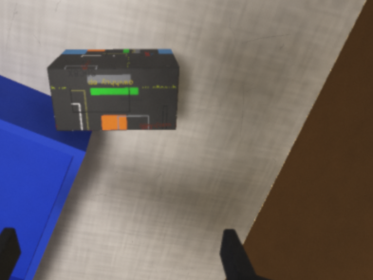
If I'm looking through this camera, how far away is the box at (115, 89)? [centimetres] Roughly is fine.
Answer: 19
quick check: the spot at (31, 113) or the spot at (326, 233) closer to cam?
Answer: spot at (31, 113)
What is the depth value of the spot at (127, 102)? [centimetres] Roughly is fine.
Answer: 20
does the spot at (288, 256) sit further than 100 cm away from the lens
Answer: nope
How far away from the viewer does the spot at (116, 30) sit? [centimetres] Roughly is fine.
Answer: 23
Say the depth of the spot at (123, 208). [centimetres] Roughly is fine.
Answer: 30
